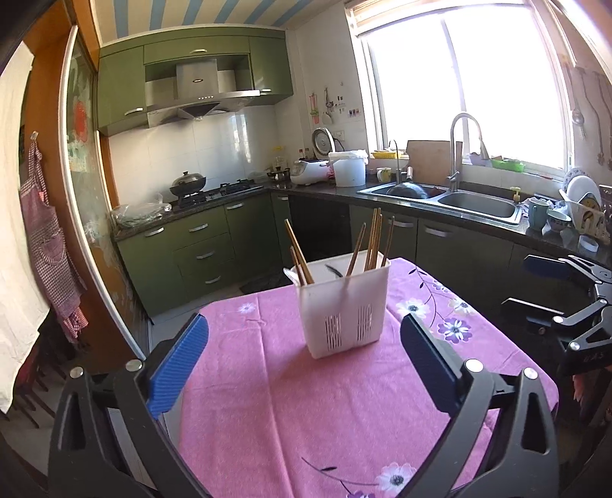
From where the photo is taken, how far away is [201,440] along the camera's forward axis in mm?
234

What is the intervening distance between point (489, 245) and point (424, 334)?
0.778m

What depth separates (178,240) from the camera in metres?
1.553

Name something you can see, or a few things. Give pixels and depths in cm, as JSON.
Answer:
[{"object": "table", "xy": [306, 414], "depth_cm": 27.9}]

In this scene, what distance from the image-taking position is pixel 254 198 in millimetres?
1810

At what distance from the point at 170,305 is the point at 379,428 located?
1.844 m

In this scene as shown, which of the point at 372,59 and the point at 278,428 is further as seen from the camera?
the point at 372,59

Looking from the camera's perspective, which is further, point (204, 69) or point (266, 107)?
point (266, 107)

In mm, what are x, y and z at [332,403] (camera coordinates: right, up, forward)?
(41, -223, 291)

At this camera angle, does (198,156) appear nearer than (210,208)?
No

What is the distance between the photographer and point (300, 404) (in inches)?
11.65

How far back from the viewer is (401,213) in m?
0.903

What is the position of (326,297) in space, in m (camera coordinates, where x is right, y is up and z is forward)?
(0.031, -0.064, 0.321)

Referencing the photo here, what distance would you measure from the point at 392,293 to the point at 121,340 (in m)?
1.345

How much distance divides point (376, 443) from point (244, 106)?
100.28 inches

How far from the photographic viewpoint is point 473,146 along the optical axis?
101.0cm

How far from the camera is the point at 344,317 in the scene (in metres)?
0.346

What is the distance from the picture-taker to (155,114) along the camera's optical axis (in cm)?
130.0
